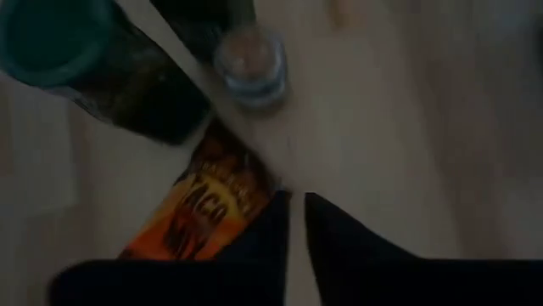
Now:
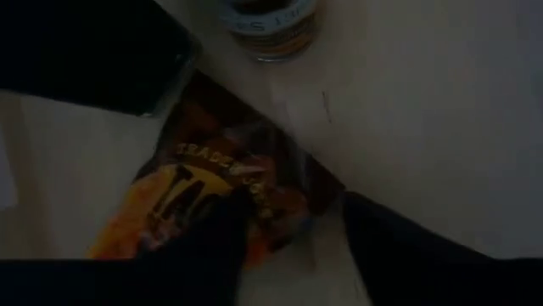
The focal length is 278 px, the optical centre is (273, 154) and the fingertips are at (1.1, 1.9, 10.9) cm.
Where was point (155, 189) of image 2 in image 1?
[184, 188]
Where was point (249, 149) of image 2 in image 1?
[240, 167]
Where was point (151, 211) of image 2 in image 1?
[180, 199]
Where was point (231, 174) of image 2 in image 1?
[228, 182]
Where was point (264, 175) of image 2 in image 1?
[247, 184]
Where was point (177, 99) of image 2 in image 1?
[203, 134]
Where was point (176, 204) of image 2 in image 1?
[192, 196]
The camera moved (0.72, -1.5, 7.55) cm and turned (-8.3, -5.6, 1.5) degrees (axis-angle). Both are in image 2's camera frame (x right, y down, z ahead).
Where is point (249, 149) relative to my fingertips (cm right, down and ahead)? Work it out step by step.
Same point in image 1: (240, 167)
Lens distortion: small
Without the rotation = (240, 167) rotated by (8.3, 5.6, -1.5) degrees = (267, 127)
Shift in y = 127 - 149 = -22 px
Pixels from centre = 127 - 154 = -27 px
Depth = (focal length × move down - pixels from centre × move ahead) / shift = (278 × (-1.5) - (-27) × 7.55) / (-22) = (-417 - (-203.85)) / (-22) = -213.15 / (-22) = 9.7 cm
Right of the camera = (x - centre x) × depth / focal length = (249 - 273) × 9.7 / 278 = -0.8 cm
Down from the camera = (y - centre y) × depth / focal length = (149 - 154) × 9.7 / 278 = -0.2 cm
From the fingertips = (right, down, depth) - fingertips = (-0.8, -0.2, 9.7) - (1.1, 1.9, 10.9) = (-1.9, -2.1, -1.2) cm
Between the fingers? no
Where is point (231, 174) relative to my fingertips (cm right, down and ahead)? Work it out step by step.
Same point in image 1: (228, 182)
Lens distortion: small
Without the rotation = (228, 182) rotated by (8.3, 5.6, -1.5) degrees = (256, 142)
Shift in y = 142 - 174 = -32 px
Pixels from centre = 142 - 154 = -12 px
Depth = (focal length × move down - pixels from centre × move ahead) / shift = (278 × (-1.5) - (-12) × 7.55) / (-32) = (-417 - (-90.6)) / (-32) = -326.4 / (-32) = 10.2 cm
Right of the camera = (x - centre x) × depth / focal length = (231 - 273) × 10.2 / 278 = -1.5 cm
Down from the camera = (y - centre y) × depth / focal length = (174 - 154) × 10.2 / 278 = 0.7 cm
From the fingertips = (right, down, depth) - fingertips = (-1.5, 0.7, 10.2) - (1.1, 1.9, 10.9) = (-2.6, -1.2, -0.7) cm
Between the fingers? maybe
